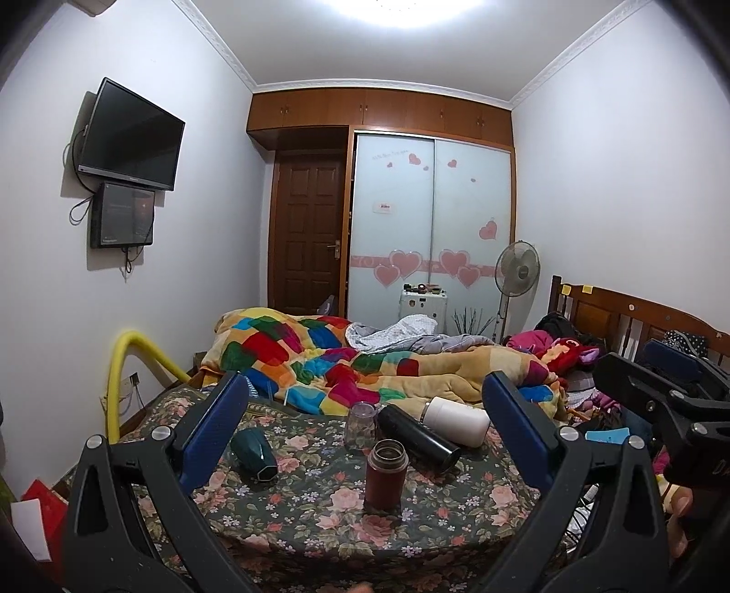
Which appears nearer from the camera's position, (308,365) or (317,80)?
(308,365)

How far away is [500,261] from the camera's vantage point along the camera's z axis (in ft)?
6.02

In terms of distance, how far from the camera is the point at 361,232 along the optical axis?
7.767 ft

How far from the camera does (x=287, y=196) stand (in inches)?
113.76

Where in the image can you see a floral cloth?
(320,538)

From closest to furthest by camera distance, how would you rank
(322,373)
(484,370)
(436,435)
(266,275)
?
(436,435), (484,370), (322,373), (266,275)

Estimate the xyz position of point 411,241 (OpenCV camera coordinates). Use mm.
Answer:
(393, -451, 2362)

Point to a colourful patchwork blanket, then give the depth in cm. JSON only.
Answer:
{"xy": [346, 369], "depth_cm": 93.6}

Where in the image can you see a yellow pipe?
(115,380)

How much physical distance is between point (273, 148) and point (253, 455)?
3.13m

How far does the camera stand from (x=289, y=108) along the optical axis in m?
2.14

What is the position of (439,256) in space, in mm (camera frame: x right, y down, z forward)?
(639, -326, 2368)

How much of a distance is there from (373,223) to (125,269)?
6.240 feet

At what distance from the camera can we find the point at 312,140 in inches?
99.48

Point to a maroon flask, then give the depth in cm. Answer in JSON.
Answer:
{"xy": [385, 475], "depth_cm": 32.7}

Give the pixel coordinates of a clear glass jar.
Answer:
[360,423]

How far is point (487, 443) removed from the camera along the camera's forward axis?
503mm

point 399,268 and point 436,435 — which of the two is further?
point 399,268

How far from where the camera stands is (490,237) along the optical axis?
2.32 meters

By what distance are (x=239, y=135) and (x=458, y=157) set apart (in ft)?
6.52

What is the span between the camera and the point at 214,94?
146.9 cm

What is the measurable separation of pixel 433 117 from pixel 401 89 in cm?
40.3

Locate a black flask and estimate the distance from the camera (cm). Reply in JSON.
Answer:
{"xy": [416, 436], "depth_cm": 46.8}
